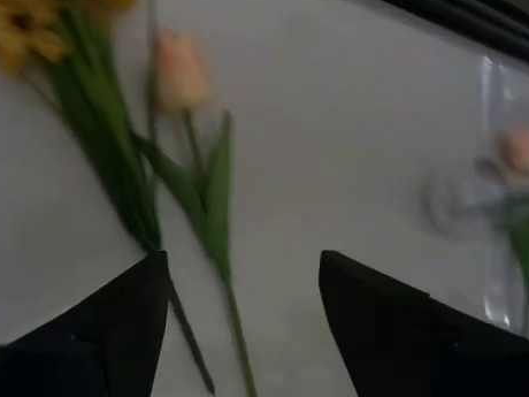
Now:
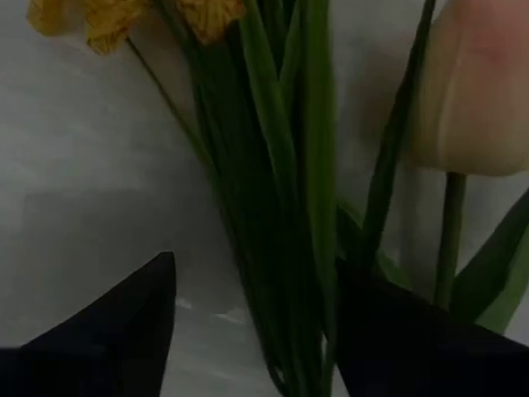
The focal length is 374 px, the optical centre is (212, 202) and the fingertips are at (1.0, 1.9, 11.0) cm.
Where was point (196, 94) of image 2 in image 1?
[58, 95]
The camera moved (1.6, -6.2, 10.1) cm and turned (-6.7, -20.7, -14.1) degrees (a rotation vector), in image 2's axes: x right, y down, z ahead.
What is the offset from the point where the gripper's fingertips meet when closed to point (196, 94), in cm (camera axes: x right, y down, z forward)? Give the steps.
Match in image 1: (58, 95)
Lens distortion: small
With the camera's turn undone = (58, 95) rotated by (6.7, 20.7, 14.1) degrees = (231, 37)
Parallax in y = 37 - 94 = -57 px
Pixels from centre = 37 - 202 = -165 px
Depth = (focal length · move down - pixels from centre · move ahead) / parallax = (374 · (-6.2) - (-165) · 10.1) / (-57) = (-2318.8 - (-1666.5)) / (-57) = -652.3 / (-57) = 11.4 cm
Right of the camera = (x - centre x) · depth / focal length = (196 - 212) · 11.4 / 374 = -0.5 cm
Down from the camera = (y - centre y) · depth / focal length = (94 - 202) · 11.4 / 374 = -3.3 cm
Offset = (right, down, depth) - fingertips = (-0.5, -3.3, 11.4) - (1.0, 1.9, 11.0) = (-1.5, -5.2, 0.4) cm
Between the fingers? no
